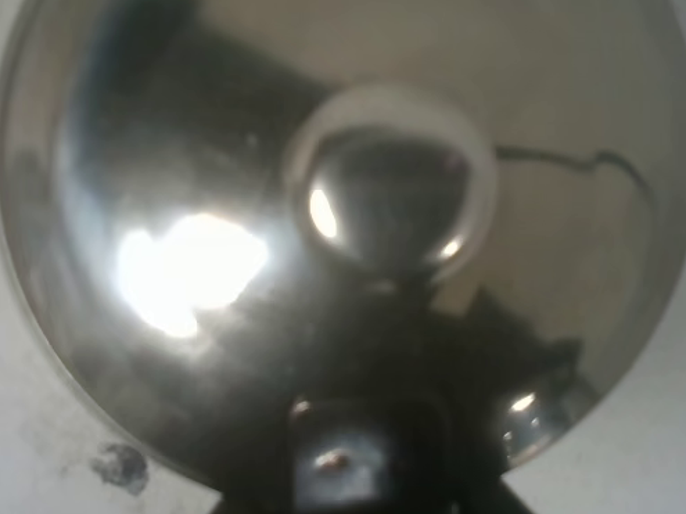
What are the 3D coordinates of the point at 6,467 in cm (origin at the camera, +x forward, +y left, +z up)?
(17.8, 7.1, -4.4)

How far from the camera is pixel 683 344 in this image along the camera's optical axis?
0.635 feet

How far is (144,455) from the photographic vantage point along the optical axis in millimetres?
168

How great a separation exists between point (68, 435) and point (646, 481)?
129 mm

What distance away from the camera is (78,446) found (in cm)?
17.9

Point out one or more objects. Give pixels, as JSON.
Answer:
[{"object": "loop handle", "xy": [352, 459]}]

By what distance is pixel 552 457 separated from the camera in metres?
0.192

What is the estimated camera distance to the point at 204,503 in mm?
184

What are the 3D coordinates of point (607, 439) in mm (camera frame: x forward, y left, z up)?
(194, -60, -41)

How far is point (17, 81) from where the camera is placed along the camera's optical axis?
0.166 metres

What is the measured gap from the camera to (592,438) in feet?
0.633

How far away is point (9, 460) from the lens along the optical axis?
17.8cm
